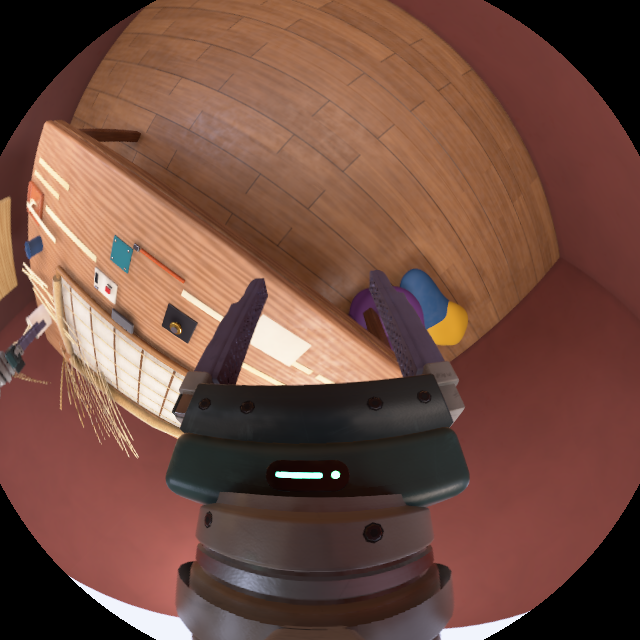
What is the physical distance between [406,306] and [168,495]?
247.8cm

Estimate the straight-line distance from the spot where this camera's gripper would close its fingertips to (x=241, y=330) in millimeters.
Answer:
76

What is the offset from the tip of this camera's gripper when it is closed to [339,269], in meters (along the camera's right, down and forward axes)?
(0.120, -0.276, 1.113)

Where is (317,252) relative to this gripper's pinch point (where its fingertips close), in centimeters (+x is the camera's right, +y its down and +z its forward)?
(-1.2, -36.3, 105.0)

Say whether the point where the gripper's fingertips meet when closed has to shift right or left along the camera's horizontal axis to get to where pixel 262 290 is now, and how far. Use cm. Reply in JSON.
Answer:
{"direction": "left", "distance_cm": 4.1}

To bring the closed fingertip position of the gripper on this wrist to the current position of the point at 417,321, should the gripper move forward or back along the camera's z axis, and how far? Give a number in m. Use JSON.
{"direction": "back", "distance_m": 0.064}

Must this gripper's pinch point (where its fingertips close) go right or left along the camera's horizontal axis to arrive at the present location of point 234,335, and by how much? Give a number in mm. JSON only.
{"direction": "left", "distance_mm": 42}

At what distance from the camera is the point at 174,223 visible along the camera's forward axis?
43.3cm

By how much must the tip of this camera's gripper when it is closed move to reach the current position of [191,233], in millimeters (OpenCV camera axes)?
(-325, -192, 288)

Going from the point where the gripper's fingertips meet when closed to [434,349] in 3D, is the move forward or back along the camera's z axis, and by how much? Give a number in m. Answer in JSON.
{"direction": "back", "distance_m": 0.081}

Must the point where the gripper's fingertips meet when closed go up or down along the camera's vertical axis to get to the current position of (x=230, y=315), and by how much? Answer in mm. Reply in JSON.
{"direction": "down", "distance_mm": 26}

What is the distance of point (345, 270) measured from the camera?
4.206ft

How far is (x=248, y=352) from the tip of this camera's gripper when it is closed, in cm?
58.7

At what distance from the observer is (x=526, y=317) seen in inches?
50.06

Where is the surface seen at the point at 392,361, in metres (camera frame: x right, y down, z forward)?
(0.262, 0.150, 0.742)

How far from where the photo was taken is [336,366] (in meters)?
0.72

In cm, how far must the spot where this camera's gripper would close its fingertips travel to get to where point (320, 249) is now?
110.6

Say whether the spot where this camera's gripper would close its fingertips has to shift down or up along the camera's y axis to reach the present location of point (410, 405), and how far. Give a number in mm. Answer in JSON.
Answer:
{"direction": "down", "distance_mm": 53}

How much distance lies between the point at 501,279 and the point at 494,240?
361 millimetres

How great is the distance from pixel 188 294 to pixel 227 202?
76.6 centimetres
